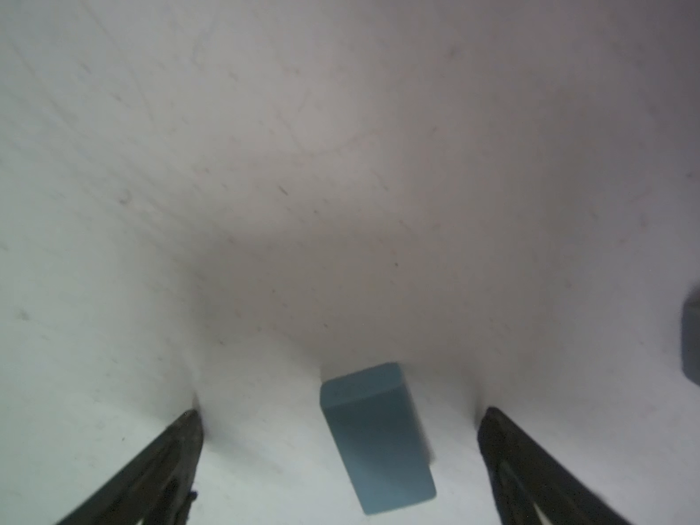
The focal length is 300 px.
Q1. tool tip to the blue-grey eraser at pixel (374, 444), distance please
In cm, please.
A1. 1.1 centimeters

